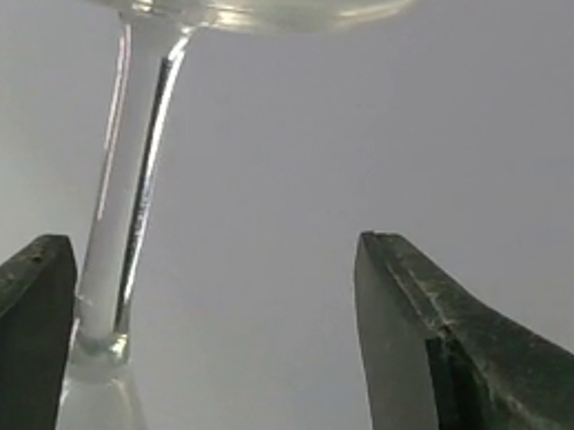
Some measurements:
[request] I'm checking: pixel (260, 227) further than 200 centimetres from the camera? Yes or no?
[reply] No
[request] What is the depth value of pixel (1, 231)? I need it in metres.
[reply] 0.806 metres
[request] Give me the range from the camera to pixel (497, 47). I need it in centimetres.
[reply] 88.5 centimetres
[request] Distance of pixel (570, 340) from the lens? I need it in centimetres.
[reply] 80.9 centimetres
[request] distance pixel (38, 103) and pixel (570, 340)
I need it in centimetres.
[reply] 54.8 centimetres
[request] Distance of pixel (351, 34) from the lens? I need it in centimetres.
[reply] 88.0 centimetres
